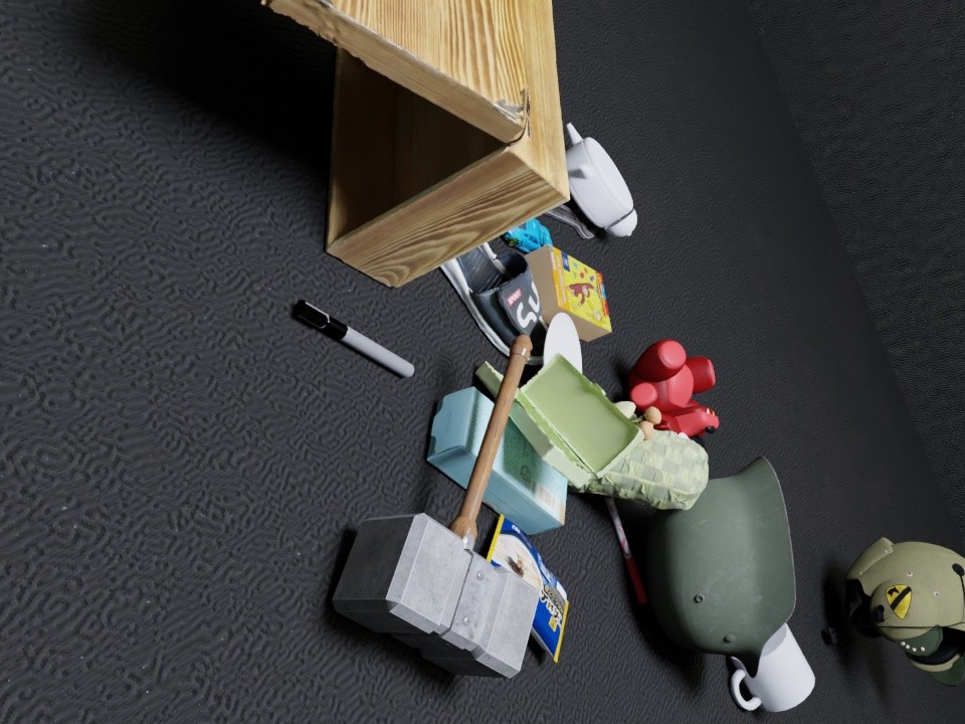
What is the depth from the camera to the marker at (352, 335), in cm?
86.4
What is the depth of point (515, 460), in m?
0.93
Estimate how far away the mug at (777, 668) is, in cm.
128.9
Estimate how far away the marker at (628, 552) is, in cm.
115.0
